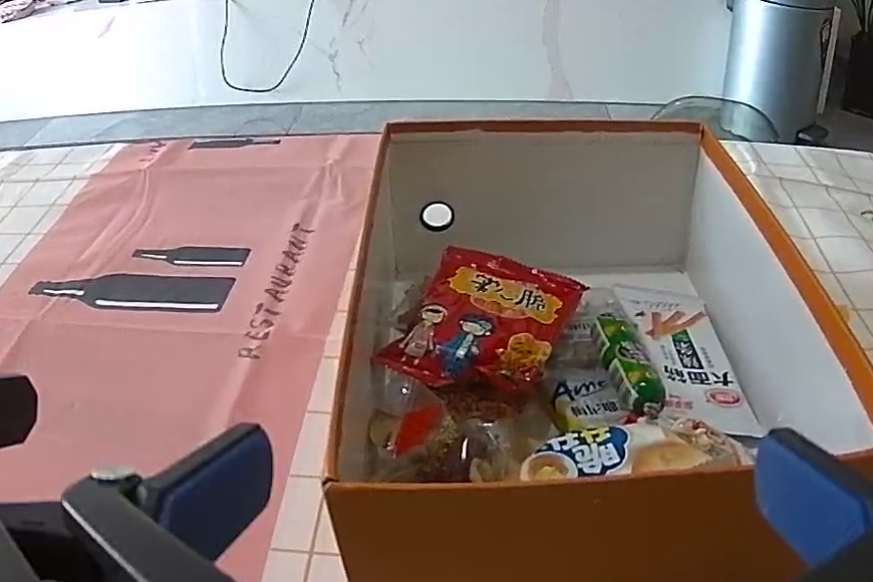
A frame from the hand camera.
the depth move for the snacks to reach the orange box located at (589, 542), relative to the camera, is closer
The snacks is the target; the vertical direction the orange box located at (589, 542) needs to travel in the image is up.
